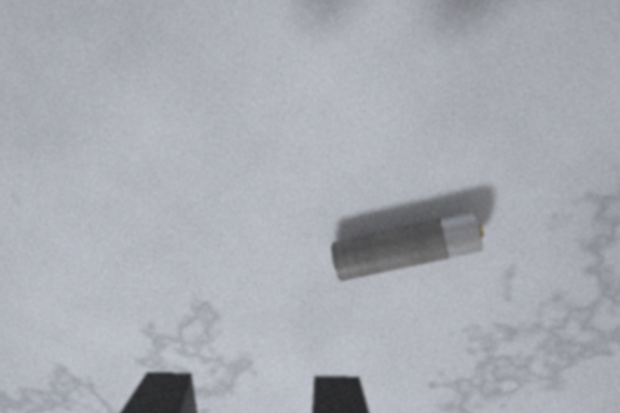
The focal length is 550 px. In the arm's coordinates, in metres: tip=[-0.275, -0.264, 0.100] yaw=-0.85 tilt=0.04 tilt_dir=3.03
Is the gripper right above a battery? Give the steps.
Battery: at (408, 247)
Spot straight below the gripper: (296, 200)
Gap right in the image ≈ 0.038 m
Gap up in the image ≈ -0.008 m
Image right, in the arm's axes = (cos(yaw), sin(yaw)) = (cos(-0.85), sin(-0.85)) = (0.660, -0.751)
Image up, in the arm's axes = (-sin(yaw), cos(yaw)) = (0.751, 0.660)
Move = gap right × image right + gap up × image up = 0.038 × (0.660, -0.751) + (-0.008) × (0.751, 0.660) = (0.019, -0.034) m
Goal = tip + move = (-0.275, -0.264) + (0.019, -0.034) = (-0.256, -0.298) m
Length of the move = √(0.019² + (-0.034)²) = 0.039 m
Lined up (within 0.02 m)? 0.039 ≥ 0.02, so no
